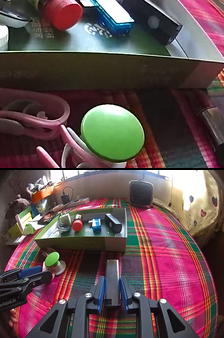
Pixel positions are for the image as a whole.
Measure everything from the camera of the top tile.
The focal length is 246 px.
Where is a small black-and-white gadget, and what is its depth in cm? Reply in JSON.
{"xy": [5, 13], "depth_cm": 16.8}
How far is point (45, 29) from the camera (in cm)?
20.1
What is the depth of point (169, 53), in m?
0.225
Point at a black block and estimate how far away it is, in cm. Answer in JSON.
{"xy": [152, 16], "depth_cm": 22.3}
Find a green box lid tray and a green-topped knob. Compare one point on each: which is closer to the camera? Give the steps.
Green box lid tray: at (58, 74), depth ≈ 15.2 cm
Green-topped knob: at (112, 131), depth ≈ 12.1 cm
Comparison: 12.1 < 15.2
Closer to the camera: green-topped knob
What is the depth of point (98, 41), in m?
0.208
